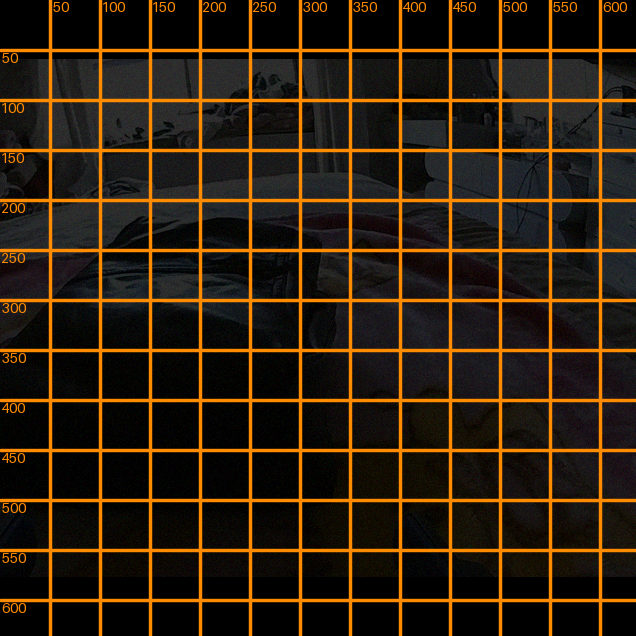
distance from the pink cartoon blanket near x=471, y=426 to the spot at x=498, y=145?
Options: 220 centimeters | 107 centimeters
220 centimeters
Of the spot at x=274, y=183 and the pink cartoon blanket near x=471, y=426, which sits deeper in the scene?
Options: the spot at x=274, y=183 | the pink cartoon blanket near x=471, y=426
the spot at x=274, y=183
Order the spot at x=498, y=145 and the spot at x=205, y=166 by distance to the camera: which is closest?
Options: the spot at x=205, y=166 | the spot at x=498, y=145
the spot at x=498, y=145
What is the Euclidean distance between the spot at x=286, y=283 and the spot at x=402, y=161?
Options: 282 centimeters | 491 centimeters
282 centimeters
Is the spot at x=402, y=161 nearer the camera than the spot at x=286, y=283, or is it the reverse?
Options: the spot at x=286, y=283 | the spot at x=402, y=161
the spot at x=286, y=283
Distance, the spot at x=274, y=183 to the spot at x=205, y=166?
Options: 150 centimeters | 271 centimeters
150 centimeters
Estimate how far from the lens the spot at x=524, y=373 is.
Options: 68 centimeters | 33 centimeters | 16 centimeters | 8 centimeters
33 centimeters
